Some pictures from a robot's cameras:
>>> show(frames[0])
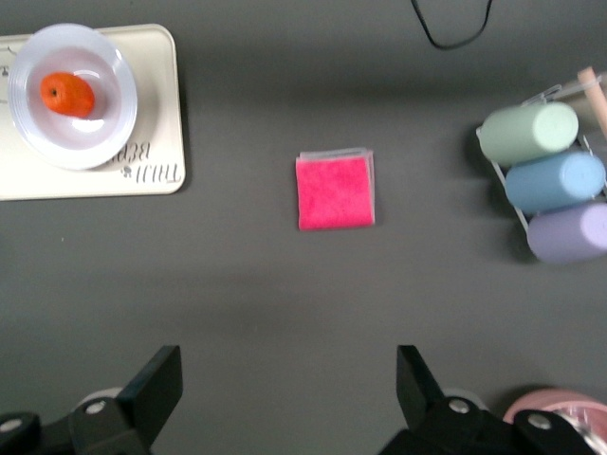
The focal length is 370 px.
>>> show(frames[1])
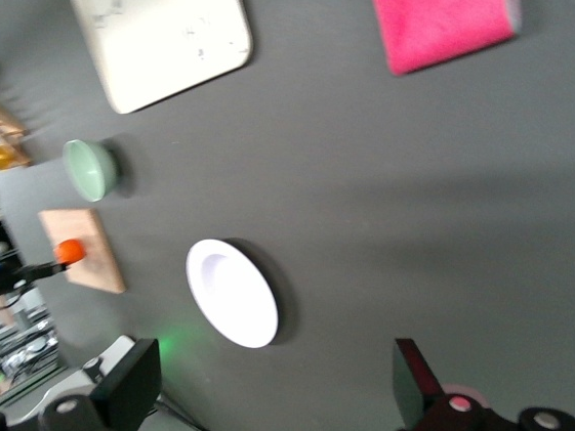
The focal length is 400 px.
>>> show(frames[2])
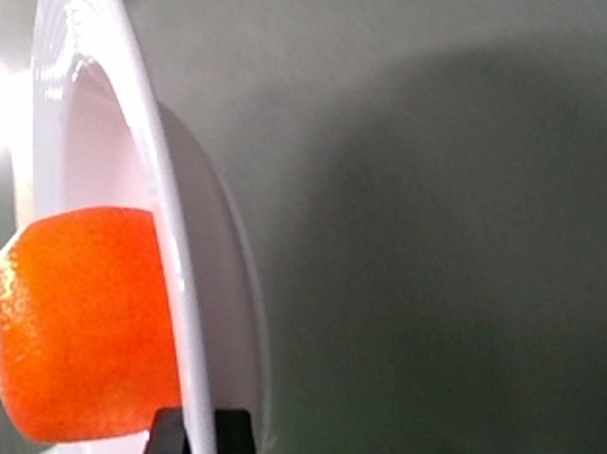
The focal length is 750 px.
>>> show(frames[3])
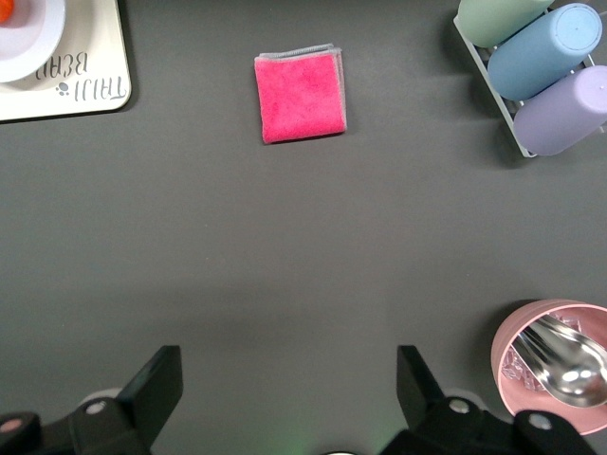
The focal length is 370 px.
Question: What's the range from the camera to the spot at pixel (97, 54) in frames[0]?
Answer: Roughly 23.3 in.

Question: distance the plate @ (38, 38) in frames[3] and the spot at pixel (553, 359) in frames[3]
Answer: Around 33.9 in.

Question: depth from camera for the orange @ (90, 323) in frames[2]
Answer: Roughly 7.1 in.

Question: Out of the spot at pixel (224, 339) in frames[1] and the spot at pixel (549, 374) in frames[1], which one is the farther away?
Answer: The spot at pixel (224, 339) in frames[1] lies farther out.

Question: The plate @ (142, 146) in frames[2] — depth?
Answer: About 5.6 in from the camera.

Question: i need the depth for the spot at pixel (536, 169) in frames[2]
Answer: It's about 7.4 in away.

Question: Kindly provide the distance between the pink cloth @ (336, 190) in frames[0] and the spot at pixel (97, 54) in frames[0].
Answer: It comes to 17.6 in.

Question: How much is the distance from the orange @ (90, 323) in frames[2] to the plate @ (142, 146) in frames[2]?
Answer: My estimate is 2.3 in.

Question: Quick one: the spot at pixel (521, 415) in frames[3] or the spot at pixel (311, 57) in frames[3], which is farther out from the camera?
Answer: The spot at pixel (311, 57) in frames[3] is further.

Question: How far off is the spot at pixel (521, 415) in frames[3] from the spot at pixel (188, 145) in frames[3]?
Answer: 21.2 in or so.

